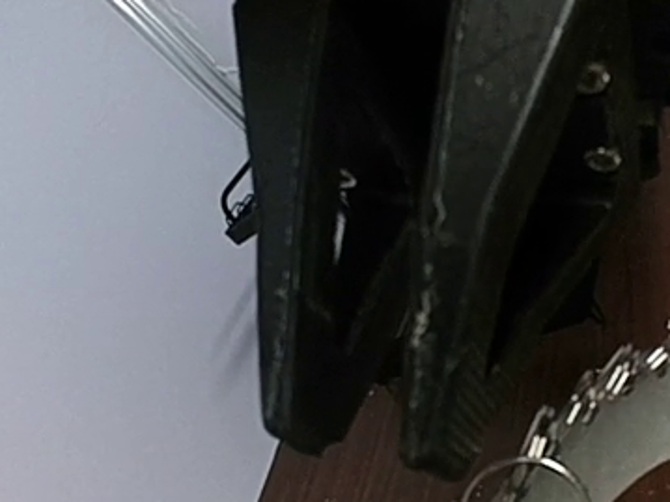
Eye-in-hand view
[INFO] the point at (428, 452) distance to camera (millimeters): 76
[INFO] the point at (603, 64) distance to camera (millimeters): 87
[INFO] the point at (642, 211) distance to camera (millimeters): 553
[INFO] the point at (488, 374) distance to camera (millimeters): 88
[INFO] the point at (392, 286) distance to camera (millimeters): 116
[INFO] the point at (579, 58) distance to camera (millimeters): 80
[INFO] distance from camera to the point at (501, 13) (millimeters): 81
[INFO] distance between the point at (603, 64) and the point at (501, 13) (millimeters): 19
